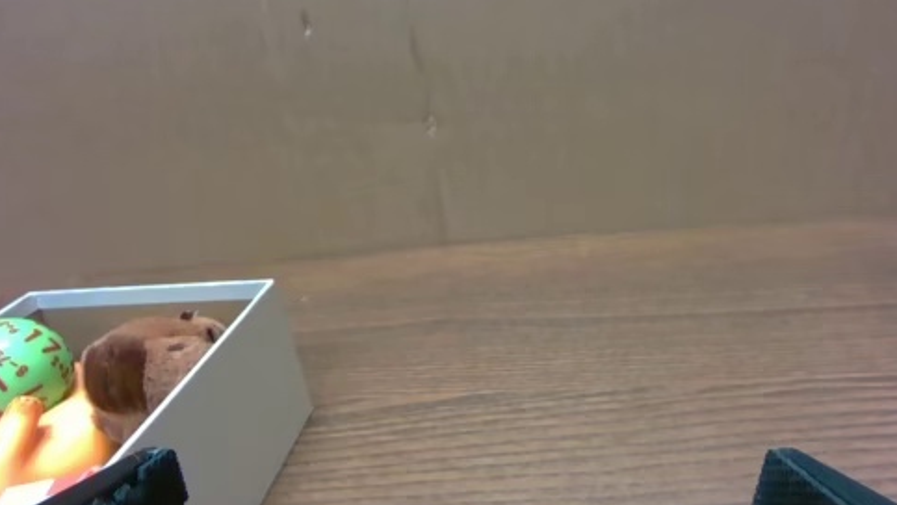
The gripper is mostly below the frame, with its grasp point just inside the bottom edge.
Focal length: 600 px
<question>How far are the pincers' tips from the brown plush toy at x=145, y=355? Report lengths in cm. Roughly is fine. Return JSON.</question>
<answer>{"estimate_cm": 27}</answer>
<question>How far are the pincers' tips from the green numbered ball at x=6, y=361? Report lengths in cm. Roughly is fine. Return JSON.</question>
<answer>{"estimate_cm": 35}</answer>
